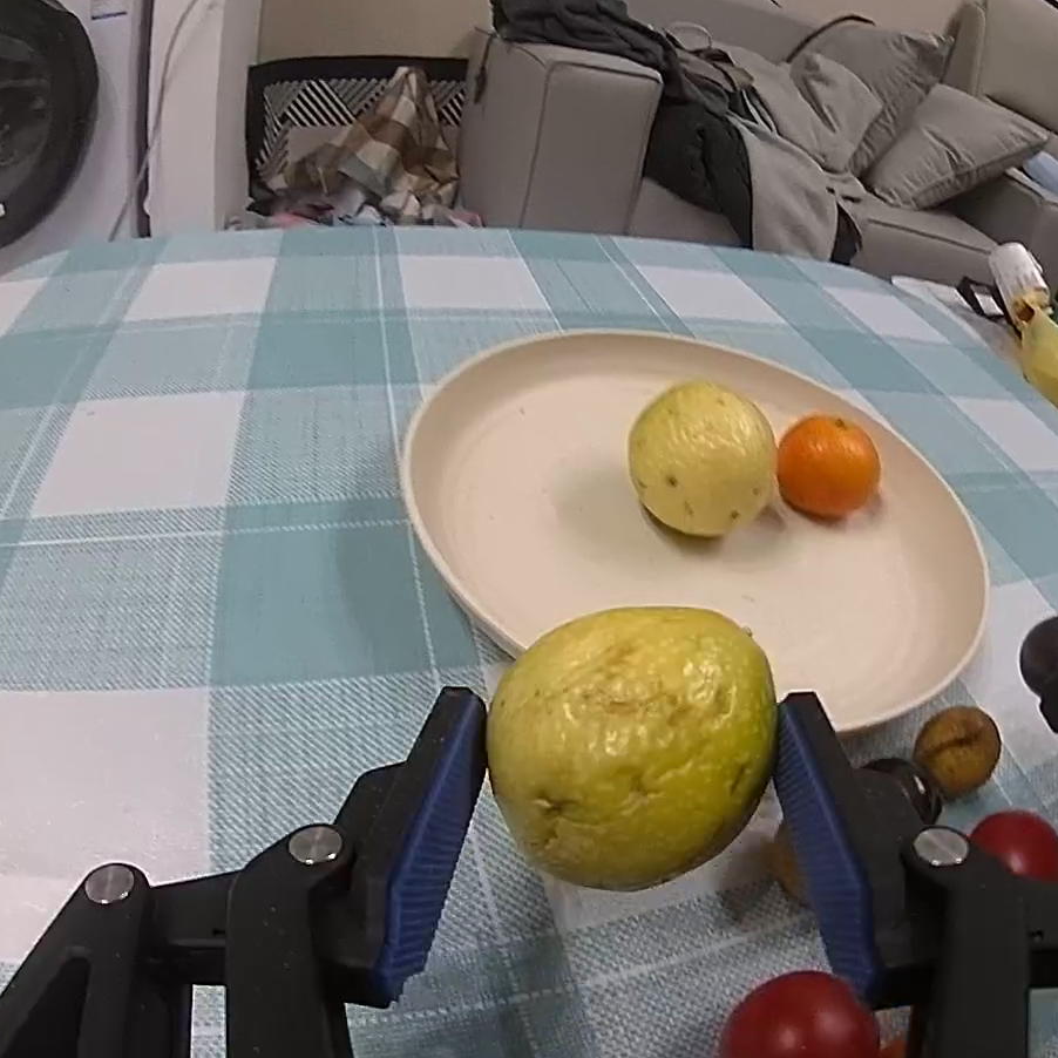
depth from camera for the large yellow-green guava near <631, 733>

Estimated at 3.9 in.

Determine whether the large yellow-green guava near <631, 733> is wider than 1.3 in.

Yes.

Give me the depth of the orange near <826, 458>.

Around 9.8 in.

